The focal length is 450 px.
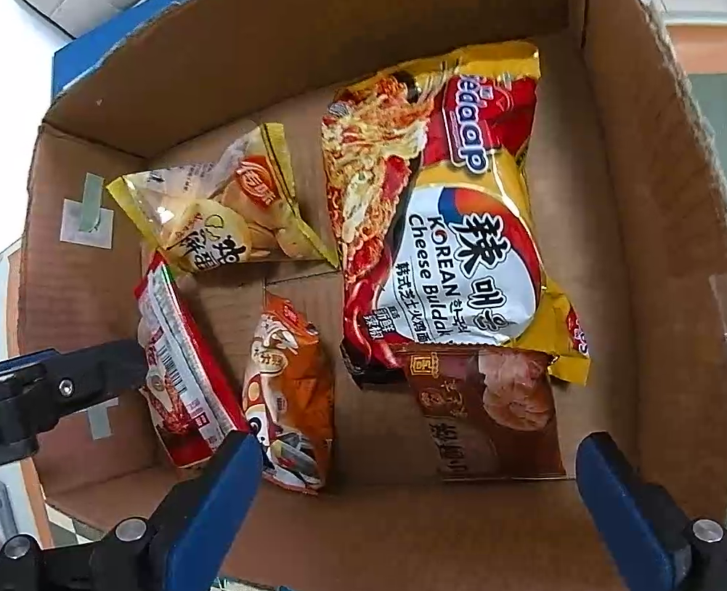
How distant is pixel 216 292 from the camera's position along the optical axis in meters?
0.274

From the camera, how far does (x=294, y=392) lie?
0.214 metres

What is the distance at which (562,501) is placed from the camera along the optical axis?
15.5 cm

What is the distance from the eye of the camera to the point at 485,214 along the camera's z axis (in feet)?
0.528

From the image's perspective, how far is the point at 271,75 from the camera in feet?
0.765

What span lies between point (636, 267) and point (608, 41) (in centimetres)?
9.4

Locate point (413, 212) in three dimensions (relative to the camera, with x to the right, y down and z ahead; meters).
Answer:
(0.019, -0.032, 0.171)

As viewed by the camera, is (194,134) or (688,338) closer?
(688,338)

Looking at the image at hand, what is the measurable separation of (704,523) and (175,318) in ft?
0.818

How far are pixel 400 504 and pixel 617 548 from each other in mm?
127

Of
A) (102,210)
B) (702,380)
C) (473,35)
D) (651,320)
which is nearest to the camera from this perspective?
(702,380)

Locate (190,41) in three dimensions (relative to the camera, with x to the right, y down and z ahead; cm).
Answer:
(-9.5, -13.3, 19.6)

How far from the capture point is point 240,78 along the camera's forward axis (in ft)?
0.765

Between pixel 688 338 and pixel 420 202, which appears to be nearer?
pixel 688 338

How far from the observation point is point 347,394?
229 millimetres

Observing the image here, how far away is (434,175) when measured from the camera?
173mm

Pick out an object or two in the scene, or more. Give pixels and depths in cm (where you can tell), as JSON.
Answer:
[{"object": "open cardboard box", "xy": [660, 228], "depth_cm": 12.6}, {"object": "red-and-white packet", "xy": [180, 358], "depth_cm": 24.1}, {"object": "big yellow noodle bag", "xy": [457, 228], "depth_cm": 16.3}, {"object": "yellow biscuit bag", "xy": [216, 213], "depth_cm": 21.2}, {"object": "brown packet", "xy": [485, 410]}, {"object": "orange panda packet", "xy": [289, 395], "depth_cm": 21.3}]

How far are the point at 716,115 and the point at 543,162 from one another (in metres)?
0.094
